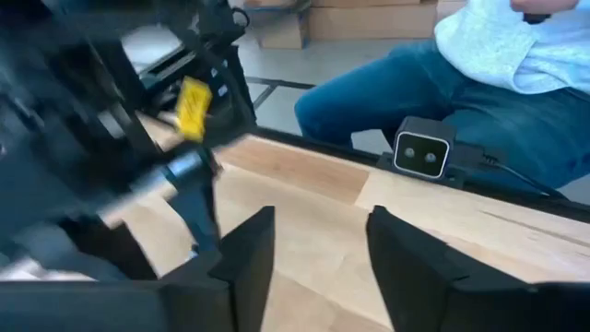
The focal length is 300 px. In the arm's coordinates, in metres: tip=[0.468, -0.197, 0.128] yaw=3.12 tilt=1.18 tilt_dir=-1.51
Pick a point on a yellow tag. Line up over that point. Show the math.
Yellow tag: at (193, 109)
Spot straight below the gripper: below the picture
Gap right in the picture ≈ -0.063 m
Gap up in the picture ≈ 0.070 m
Picture right, in the arm's axes = (cos(yaw), sin(yaw)) = (cos(3.12), sin(3.12)) = (-1.000, 0.022)
Picture up, in the arm's axes = (-sin(yaw), cos(yaw)) = (-0.022, -1.000)
Move = gap right · picture right + gap up · picture up = -0.063 · (-1.000, 0.022) + 0.070 · (-0.022, -1.000) = (0.061, -0.071) m
New position = tip + move = (0.468, -0.197) + (0.061, -0.071) = (0.529, -0.268) m
Length of the move = √(0.061² + (-0.071)²) = 0.094 m
Already lined up (within 0.02 m)? 0.094 ≥ 0.02, so no
